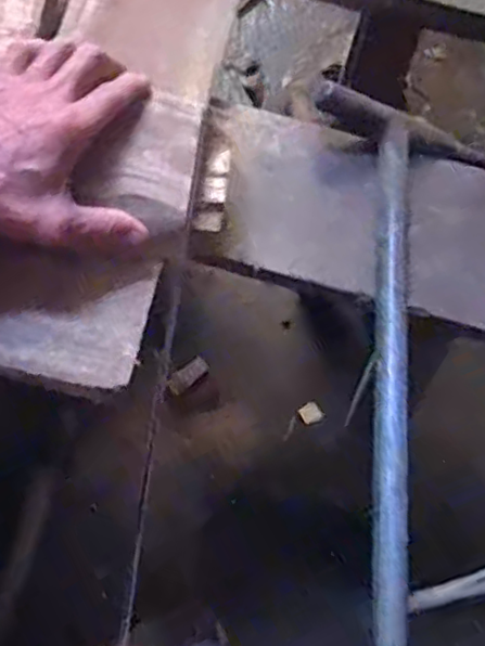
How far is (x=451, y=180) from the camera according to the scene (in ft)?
1.829

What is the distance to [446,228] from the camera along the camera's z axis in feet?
1.793

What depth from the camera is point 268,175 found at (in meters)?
0.536

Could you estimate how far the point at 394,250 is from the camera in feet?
1.710

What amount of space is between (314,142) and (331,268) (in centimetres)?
10.4

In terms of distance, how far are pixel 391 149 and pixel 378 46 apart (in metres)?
0.205

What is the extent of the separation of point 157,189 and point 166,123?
0.050 meters

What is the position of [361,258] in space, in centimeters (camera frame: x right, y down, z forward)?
(8.4, -4.9, 51.9)

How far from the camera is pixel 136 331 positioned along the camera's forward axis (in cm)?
44.6

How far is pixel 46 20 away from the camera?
1.641 feet

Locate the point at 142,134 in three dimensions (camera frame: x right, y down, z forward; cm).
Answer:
(-6.8, -12.6, 44.7)

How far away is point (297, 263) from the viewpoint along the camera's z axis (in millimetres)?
518

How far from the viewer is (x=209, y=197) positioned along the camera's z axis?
17.88 inches

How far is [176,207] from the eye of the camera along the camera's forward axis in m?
0.436

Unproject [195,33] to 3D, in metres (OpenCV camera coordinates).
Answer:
(-0.038, -0.226, 0.524)
